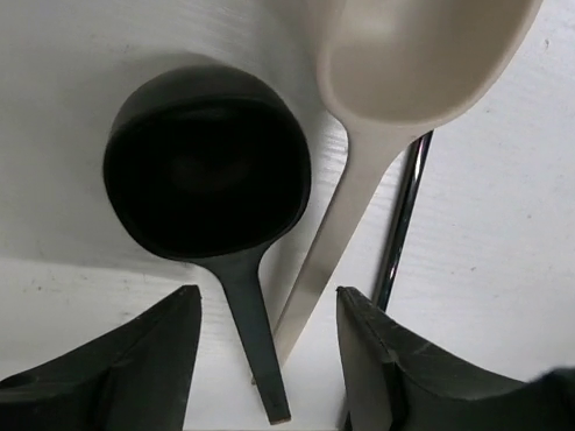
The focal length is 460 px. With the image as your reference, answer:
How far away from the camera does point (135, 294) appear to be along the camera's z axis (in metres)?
0.154

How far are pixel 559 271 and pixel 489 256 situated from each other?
0.134 ft

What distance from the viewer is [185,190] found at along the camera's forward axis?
112 mm

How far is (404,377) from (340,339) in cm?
6.5

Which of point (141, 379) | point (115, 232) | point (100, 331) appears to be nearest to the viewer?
point (141, 379)

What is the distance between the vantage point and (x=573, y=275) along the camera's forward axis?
19.6cm

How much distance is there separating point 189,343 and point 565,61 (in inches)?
5.25

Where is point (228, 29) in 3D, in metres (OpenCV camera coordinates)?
(-0.014, -0.043, 0.109)

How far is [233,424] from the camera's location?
21.8 cm

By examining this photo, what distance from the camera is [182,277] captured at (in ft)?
0.503

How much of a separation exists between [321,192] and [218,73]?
51 millimetres

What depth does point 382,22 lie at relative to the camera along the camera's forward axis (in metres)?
0.109

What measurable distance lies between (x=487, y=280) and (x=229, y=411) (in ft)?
0.428

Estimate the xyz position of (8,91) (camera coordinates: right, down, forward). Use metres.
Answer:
(-0.065, -0.029, 0.107)

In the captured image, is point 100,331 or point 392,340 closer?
point 392,340

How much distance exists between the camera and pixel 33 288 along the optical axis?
0.144 metres

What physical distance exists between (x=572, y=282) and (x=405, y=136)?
0.464 ft

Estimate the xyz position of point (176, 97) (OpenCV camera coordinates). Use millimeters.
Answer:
(-24, -25, 99)

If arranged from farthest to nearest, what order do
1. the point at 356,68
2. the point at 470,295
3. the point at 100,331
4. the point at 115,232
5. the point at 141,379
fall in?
the point at 470,295 > the point at 100,331 > the point at 115,232 > the point at 356,68 > the point at 141,379

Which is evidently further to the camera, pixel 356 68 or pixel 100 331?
pixel 100 331

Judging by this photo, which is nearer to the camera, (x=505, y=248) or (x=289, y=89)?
(x=289, y=89)

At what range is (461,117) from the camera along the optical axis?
0.448 ft

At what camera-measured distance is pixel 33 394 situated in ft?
0.193
